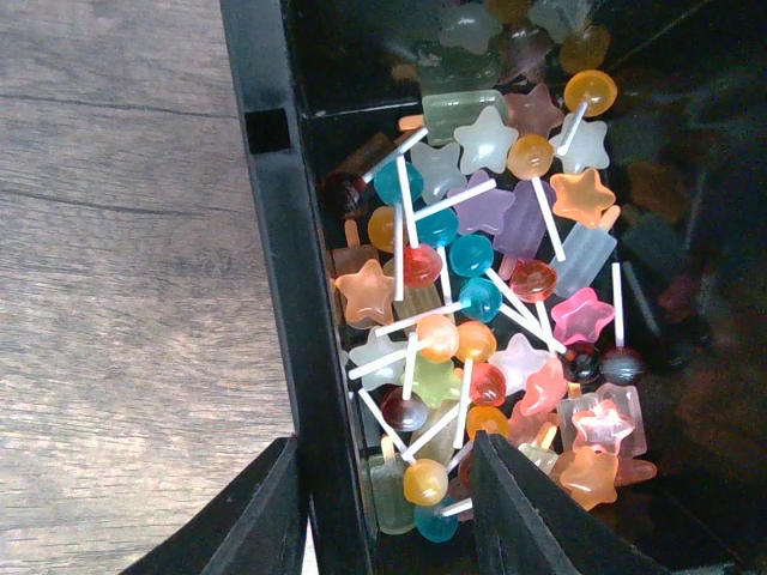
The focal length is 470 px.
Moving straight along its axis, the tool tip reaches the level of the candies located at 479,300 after 0.06 metres.
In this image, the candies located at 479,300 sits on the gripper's right.
